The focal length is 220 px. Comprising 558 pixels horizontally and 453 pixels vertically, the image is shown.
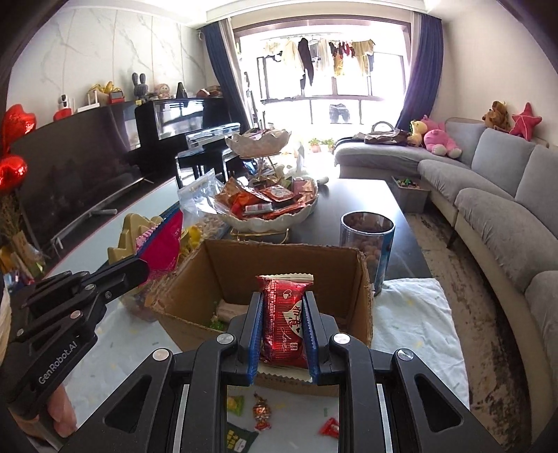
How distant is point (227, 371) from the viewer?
2.52 inches

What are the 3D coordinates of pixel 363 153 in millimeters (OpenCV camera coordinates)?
(687, -731, 1613)

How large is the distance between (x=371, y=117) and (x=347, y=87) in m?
0.709

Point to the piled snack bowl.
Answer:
(272, 216)

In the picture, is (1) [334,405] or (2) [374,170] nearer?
(1) [334,405]

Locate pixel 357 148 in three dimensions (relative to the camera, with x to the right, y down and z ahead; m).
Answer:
(0.643, -0.777, 1.640)

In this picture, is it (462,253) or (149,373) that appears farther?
(462,253)

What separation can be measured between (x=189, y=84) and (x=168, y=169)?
1415mm

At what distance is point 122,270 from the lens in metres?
0.113

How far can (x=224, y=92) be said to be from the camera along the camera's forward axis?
2.185 meters

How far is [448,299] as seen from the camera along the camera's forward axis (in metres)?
0.747

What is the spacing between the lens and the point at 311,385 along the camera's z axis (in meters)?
0.206

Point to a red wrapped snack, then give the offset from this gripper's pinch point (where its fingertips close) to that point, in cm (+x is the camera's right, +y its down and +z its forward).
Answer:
[284,314], offset (0.0, 0.3, -2.0)

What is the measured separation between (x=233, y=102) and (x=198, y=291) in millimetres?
2686

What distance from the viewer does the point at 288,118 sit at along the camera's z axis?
367.1 centimetres

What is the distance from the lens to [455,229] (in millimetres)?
969

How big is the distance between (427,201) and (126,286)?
5.919 feet

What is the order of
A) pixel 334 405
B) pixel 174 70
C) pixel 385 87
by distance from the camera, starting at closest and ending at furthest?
pixel 334 405 < pixel 174 70 < pixel 385 87

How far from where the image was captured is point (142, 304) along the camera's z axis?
342 mm
